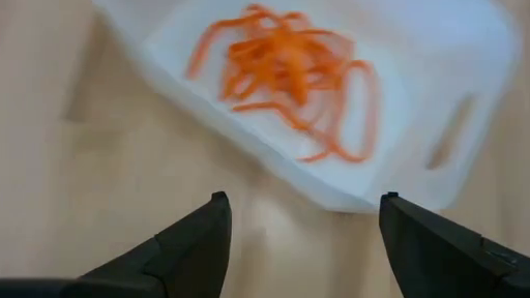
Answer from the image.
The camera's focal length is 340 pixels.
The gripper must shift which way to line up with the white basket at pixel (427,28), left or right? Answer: right
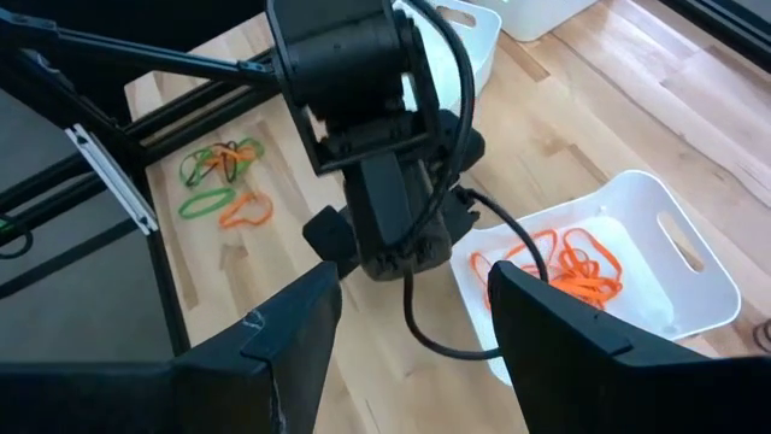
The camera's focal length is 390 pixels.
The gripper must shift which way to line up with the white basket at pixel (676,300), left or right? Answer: right
